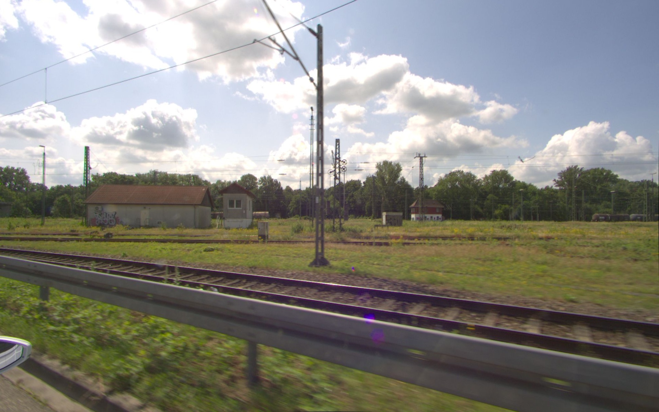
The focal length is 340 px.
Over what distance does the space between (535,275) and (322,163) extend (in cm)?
703

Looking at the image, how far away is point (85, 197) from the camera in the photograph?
53692 mm

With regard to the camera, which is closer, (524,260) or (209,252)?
(524,260)

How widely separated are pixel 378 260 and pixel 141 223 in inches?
1874

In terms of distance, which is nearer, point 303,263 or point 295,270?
point 295,270

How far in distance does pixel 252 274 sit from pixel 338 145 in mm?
25669

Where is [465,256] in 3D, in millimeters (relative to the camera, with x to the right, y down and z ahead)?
(5089, 1610, 12628)

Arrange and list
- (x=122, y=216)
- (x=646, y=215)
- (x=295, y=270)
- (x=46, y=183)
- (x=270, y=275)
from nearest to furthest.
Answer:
(x=270, y=275)
(x=295, y=270)
(x=122, y=216)
(x=46, y=183)
(x=646, y=215)

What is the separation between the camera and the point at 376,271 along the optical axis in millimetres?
9912

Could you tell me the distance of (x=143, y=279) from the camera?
354 inches

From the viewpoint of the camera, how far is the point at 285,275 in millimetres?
9602

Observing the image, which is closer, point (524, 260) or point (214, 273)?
point (214, 273)

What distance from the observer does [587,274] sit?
938 centimetres

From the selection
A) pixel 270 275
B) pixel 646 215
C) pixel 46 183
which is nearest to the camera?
pixel 270 275

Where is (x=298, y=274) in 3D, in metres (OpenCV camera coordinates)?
(-0.91, 1.71, 9.60)

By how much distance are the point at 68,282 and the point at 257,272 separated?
20.3 ft

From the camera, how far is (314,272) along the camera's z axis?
32.1ft

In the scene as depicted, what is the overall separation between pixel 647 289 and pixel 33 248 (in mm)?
24785

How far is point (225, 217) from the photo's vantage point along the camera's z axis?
46184 mm

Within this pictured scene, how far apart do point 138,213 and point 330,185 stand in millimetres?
32729

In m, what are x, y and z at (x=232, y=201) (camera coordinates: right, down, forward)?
(-15.44, -1.74, 53.30)

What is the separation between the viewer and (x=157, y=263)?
483 inches

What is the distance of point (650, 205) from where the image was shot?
66.1m
